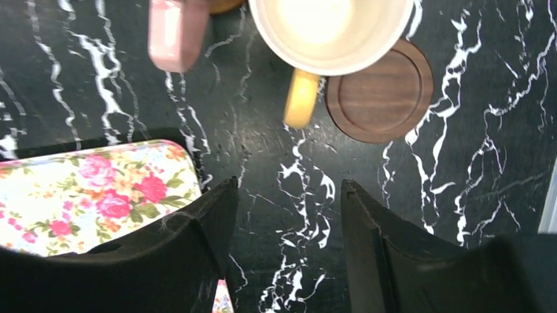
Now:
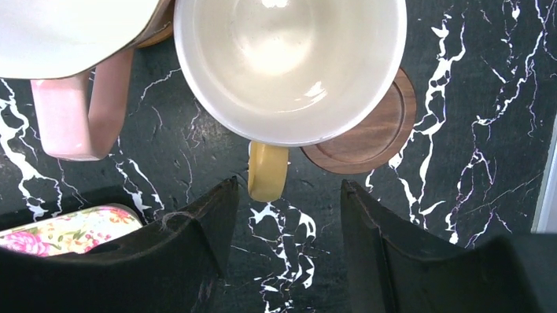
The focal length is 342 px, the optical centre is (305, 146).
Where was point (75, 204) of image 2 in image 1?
[142, 138]
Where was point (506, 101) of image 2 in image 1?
[517, 95]
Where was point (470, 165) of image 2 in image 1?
[481, 151]
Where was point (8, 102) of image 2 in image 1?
[108, 48]
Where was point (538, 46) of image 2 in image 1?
[550, 47]
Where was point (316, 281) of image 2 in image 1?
[330, 242]
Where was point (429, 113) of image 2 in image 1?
[444, 97]
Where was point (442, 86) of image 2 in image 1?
[458, 74]
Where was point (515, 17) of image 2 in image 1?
[529, 19]
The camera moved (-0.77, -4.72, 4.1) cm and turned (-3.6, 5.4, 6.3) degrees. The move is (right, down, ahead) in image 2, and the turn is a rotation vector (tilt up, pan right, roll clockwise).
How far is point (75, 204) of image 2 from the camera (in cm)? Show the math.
Same point in image 1: (142, 138)
Lens distortion: small
Corrected for the turn = (142, 138) rotated by (3.6, -5.4, -6.3) degrees = (99, 136)
Disparity in y = 136 - 204 = -68 px
Pixels from centre = 136 - 146 = -10 px
Depth = (focal length * move down - pixels from centre * move ahead) / disparity = (342 * (-4.72) - (-10) * 4.1) / (-68) = (-1614.24 - (-41)) / (-68) = -1573.24 / (-68) = 23.1 cm
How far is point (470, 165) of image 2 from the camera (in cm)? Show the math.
Same point in image 1: (481, 151)
Lens distortion: small
Corrected for the turn = (481, 151) rotated by (3.6, -5.4, -6.3) degrees = (441, 113)
Disparity in y = 113 - 165 = -52 px
Pixels from centre = 113 - 146 = -33 px
Depth = (focal length * move down - pixels from centre * move ahead) / disparity = (342 * (-4.72) - (-33) * 4.1) / (-52) = (-1614.24 - (-135.3)) / (-52) = -1478.94 / (-52) = 28.4 cm
